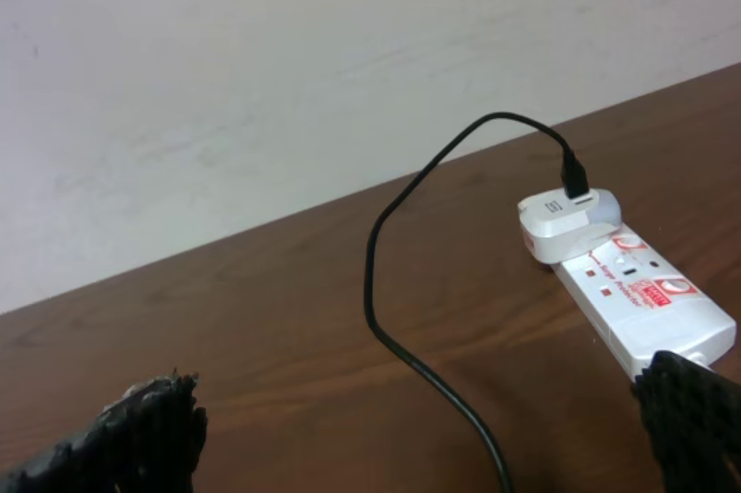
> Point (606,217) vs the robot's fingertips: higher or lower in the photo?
Point (606,217) is higher in the photo.
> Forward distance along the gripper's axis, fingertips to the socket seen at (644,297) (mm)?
Measured along the approach axis, the fingertips are short of the socket seen at (644,297) by 170 mm.
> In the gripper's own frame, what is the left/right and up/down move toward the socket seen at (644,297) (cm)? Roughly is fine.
Aligning the claw with the socket seen at (644,297) in the tool frame takes 15 cm right and 8 cm down.
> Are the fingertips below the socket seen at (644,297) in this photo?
Yes.
